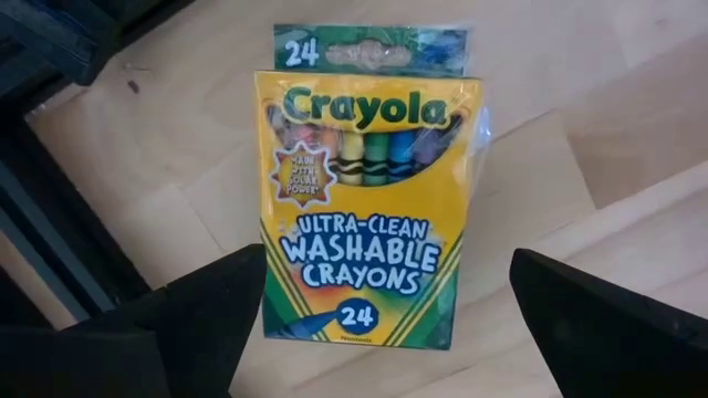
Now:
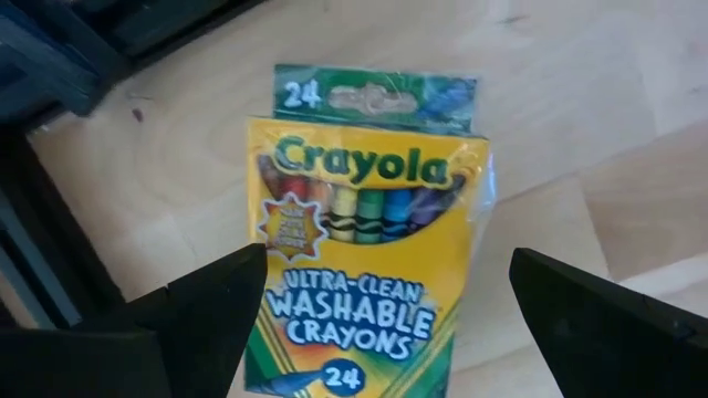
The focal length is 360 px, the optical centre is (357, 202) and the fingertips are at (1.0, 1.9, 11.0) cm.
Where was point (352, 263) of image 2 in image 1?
[361, 205]
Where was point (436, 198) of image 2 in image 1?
[437, 138]
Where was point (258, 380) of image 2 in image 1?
[277, 326]
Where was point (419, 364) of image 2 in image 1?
[428, 297]
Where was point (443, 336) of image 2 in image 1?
[448, 269]
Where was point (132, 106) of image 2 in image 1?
[127, 78]
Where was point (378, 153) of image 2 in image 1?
[381, 98]
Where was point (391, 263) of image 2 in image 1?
[397, 203]
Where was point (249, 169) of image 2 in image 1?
[259, 121]
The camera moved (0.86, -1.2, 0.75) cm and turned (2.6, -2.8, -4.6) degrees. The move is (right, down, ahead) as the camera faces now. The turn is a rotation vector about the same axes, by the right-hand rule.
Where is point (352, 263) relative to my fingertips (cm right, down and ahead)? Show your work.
Match in image 1: (361, 205)
Lens distortion: small
With the camera's turn undone = (361, 205) rotated by (-2.6, 2.8, 4.6) degrees = (378, 222)
Shift in y = 222 − 263 = -41 px
Pixels from centre = 222 − 202 = 20 px
Depth = (focal length × move down − pixels from centre × move ahead) ÷ shift = (360 × (-1.2) − 20 × 0.75) ÷ (-41) = (-432 − 15) ÷ (-41) = -447 ÷ (-41) = 10.9 cm
Right of the camera = (x − centre x) × depth ÷ focal length = (352 − 357) × 10.9 ÷ 360 = -0.2 cm
Down from the camera = (y − centre y) × depth ÷ focal length = (263 − 202) × 10.9 ÷ 360 = 1.8 cm
Offset = (right, down, depth) − fingertips = (-0.2, 1.8, 10.9) − (1.0, 1.9, 11.0) = (-1.2, -0.1, -0.1) cm
Between the fingers? yes
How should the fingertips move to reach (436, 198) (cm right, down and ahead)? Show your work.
Match in image 1: (437, 138)
Lens distortion: small
With the camera's turn undone = (437, 138) rotated by (-2.6, 2.8, 4.6) degrees = (459, 161)
Shift in y = 161 − 198 = -37 px
Pixels from centre = 161 − 202 = -41 px
Depth = (focal length × move down − pixels from centre × move ahead) ÷ shift = (360 × (-1.2) − (-41) × 0.75) ÷ (-37) = (-432 − (-30.75)) ÷ (-37) = -401.25 ÷ (-37) = 10.8 cm
Right of the camera = (x − centre x) × depth ÷ focal length = (436 − 357) × 10.8 ÷ 360 = 2.4 cm
Down from the camera = (y − centre y) × depth ÷ focal length = (198 − 202) × 10.8 ÷ 360 = -0.1 cm
Offset = (right, down, depth) − fingertips = (2.4, -0.1, 10.8) − (1.0, 1.9, 11.0) = (1.4, -2.0, -0.2) cm
Between the fingers? no
